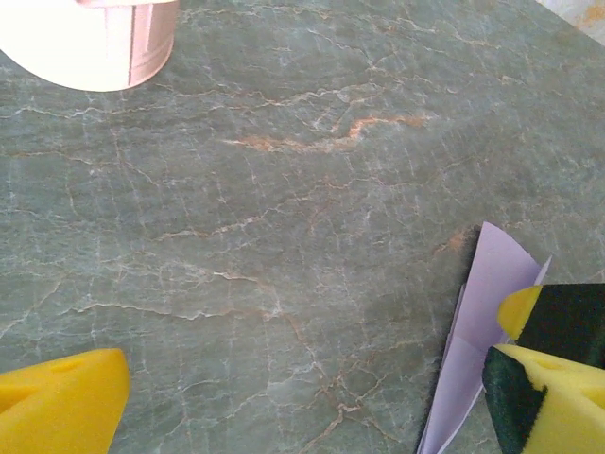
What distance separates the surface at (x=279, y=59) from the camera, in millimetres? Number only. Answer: 254
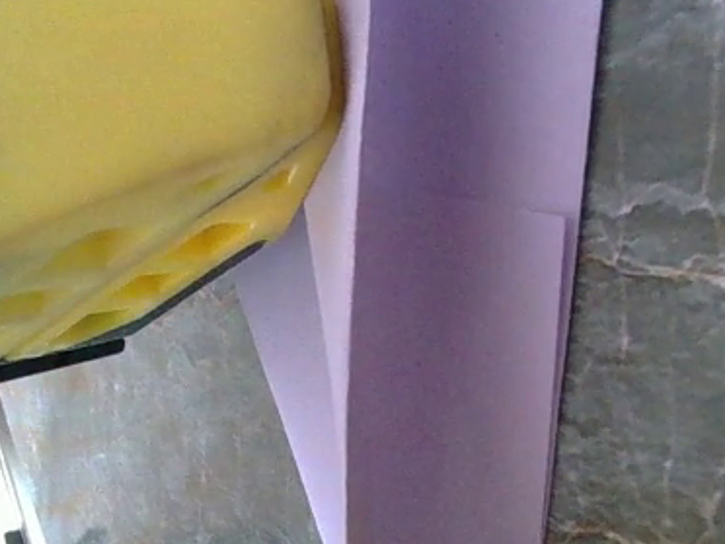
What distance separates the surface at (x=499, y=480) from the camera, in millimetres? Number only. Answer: 87
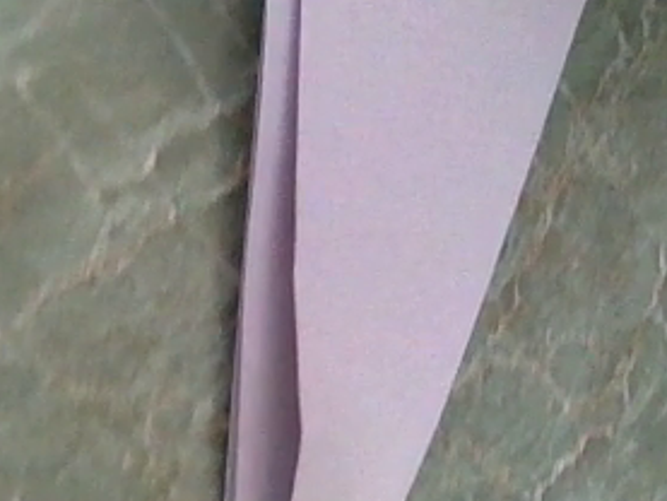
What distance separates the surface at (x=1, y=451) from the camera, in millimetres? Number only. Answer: 78
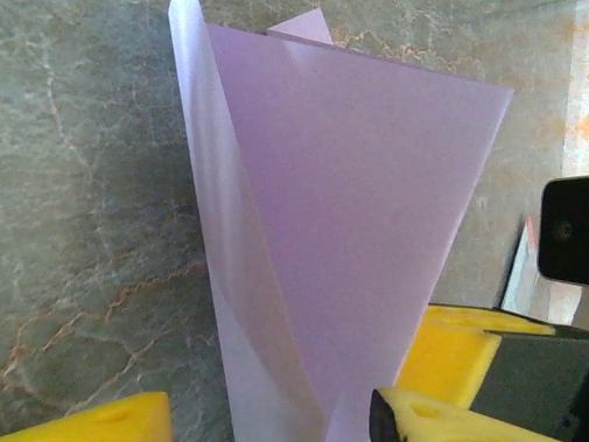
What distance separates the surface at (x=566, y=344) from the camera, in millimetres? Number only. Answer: 140
